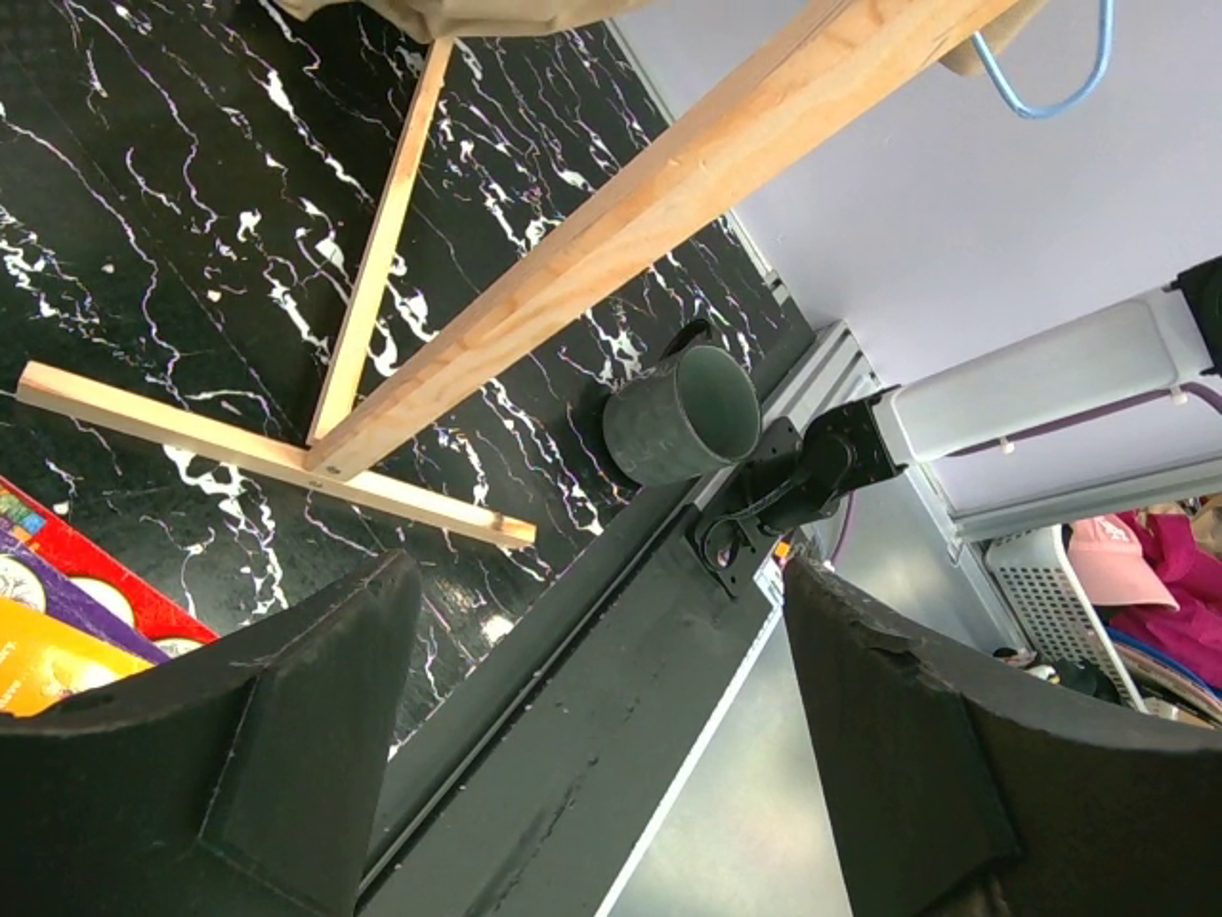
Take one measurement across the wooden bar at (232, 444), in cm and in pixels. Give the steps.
True size: about 26.8 cm
Endpoints: (20, 379), (533, 536)
Size in the image = sqrt((533 - 20)^2 + (536 - 379)^2) = 536 px
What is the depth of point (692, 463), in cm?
52.5
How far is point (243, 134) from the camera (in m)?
0.442
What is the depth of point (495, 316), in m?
0.250
